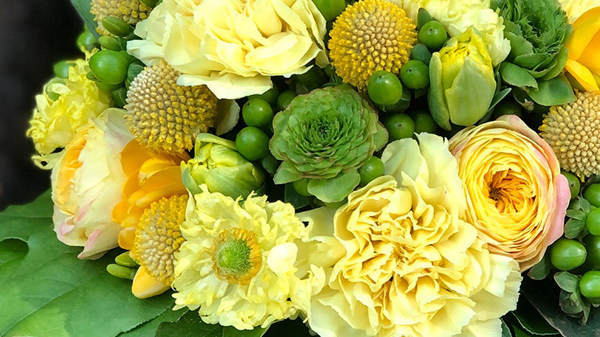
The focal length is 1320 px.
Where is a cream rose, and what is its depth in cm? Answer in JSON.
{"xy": [511, 186], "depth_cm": 44.9}
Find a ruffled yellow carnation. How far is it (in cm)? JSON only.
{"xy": [408, 268], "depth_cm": 44.0}
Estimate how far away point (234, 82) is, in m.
0.45
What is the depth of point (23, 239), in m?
0.50
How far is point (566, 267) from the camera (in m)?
0.45
